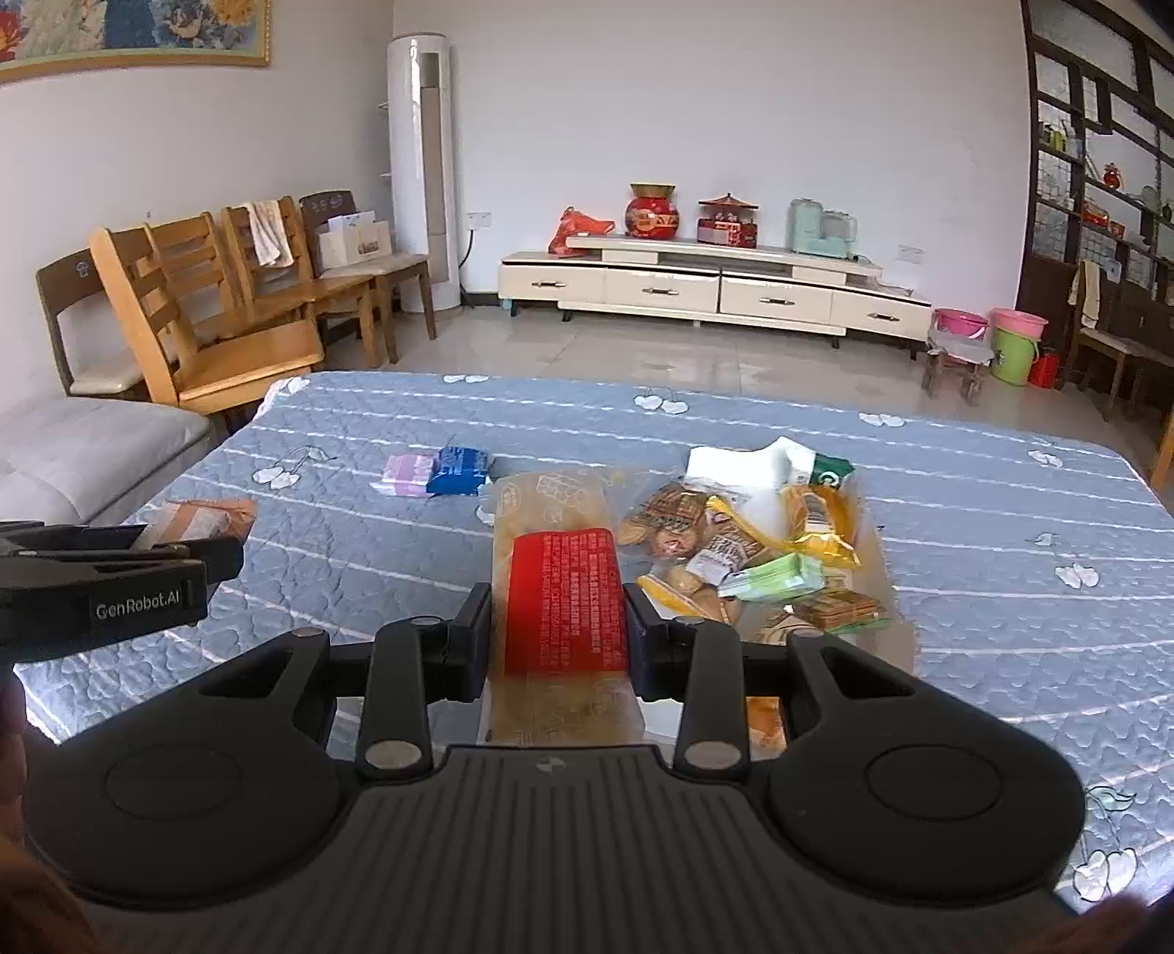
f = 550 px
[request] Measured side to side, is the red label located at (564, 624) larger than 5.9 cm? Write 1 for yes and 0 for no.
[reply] 0
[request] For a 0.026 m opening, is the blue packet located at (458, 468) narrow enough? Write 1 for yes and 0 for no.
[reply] 0
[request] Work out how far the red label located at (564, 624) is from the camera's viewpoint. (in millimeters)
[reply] 120 mm.
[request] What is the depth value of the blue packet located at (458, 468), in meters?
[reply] 0.496 m.
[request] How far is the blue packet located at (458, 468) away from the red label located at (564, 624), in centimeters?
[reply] 39.0 cm.
